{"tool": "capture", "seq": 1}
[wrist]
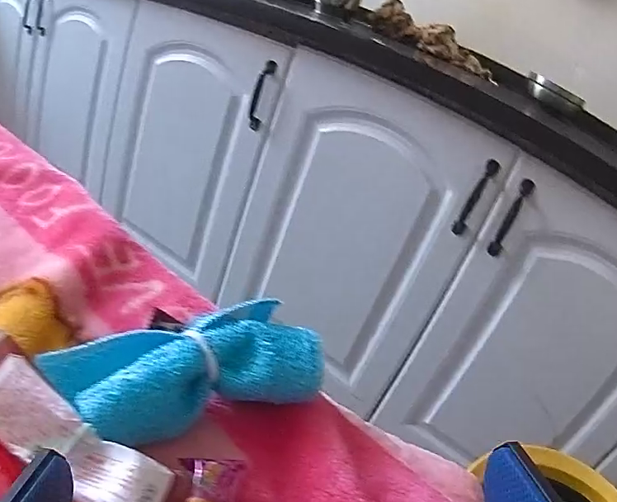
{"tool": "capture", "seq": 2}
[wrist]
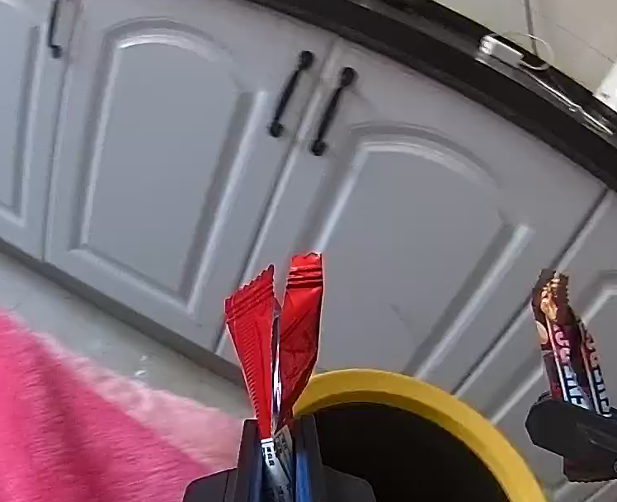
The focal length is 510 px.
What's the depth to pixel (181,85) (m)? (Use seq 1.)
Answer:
0.939
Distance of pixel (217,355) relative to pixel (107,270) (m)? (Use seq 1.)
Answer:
0.136
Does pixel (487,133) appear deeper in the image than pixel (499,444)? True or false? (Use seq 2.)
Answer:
True
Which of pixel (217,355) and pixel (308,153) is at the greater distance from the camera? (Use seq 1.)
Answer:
pixel (308,153)
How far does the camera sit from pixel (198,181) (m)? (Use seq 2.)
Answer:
0.750
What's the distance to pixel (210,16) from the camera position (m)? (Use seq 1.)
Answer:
0.847
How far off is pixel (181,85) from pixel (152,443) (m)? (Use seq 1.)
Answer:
0.830
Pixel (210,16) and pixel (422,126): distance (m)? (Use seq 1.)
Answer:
0.435
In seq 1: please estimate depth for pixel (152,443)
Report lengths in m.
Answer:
0.248
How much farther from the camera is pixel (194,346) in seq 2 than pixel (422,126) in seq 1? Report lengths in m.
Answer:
0.209
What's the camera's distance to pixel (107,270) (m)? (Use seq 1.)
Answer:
0.354
